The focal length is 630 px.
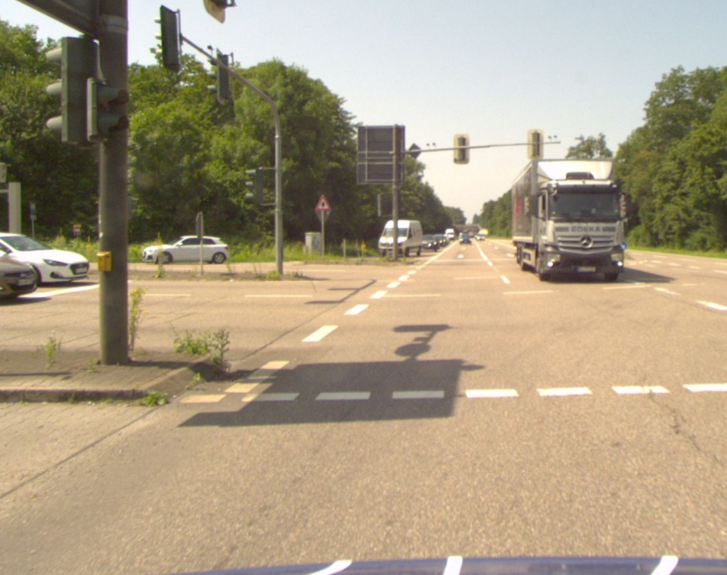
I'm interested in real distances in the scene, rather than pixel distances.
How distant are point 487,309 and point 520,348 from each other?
4.57 metres

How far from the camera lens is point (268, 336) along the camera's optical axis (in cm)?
1065

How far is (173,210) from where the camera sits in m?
41.7

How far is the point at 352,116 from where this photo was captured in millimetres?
57719

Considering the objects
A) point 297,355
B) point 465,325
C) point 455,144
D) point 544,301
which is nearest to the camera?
point 297,355

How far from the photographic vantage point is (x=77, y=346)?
10259mm

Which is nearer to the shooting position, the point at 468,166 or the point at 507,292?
the point at 507,292

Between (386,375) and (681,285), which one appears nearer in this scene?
(386,375)

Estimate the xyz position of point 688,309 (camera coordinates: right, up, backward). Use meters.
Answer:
(6.64, -0.45, -12.04)

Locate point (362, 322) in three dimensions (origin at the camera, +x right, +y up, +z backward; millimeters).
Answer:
(109, -618, -12066)

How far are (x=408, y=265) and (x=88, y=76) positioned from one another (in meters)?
23.7

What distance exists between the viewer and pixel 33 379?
746 cm

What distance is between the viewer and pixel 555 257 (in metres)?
18.4

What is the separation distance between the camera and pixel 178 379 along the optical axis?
7289mm

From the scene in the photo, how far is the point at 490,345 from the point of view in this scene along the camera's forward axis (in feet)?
30.0

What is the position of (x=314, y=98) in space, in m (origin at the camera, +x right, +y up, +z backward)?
(-3.25, 14.01, -47.21)

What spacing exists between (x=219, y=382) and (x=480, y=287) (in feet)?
37.2

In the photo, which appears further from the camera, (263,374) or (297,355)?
(297,355)

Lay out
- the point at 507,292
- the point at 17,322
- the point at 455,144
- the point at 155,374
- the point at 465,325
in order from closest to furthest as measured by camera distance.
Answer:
the point at 155,374 < the point at 465,325 < the point at 17,322 < the point at 507,292 < the point at 455,144

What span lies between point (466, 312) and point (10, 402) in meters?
8.28

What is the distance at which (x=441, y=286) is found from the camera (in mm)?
18609

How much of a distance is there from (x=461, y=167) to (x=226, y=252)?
41.5ft

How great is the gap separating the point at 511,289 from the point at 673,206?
178 ft
